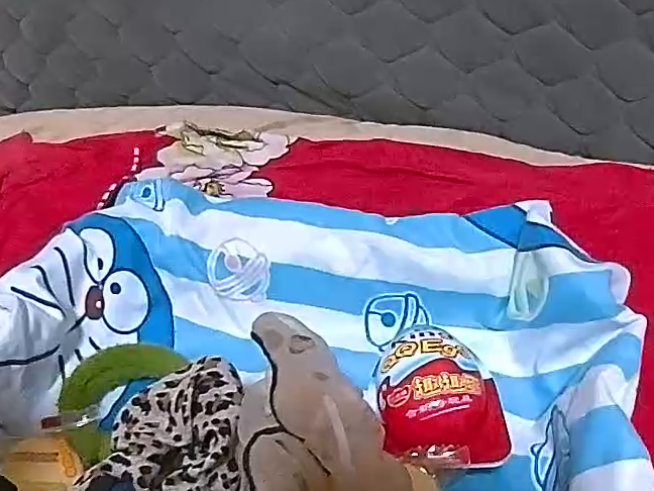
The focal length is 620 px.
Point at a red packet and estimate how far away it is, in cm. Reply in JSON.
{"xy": [438, 403], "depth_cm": 23.5}
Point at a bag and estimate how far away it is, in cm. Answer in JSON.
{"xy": [307, 454], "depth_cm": 18.2}
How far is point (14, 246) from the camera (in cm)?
37.1
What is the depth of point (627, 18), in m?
0.435
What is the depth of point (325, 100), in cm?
52.0
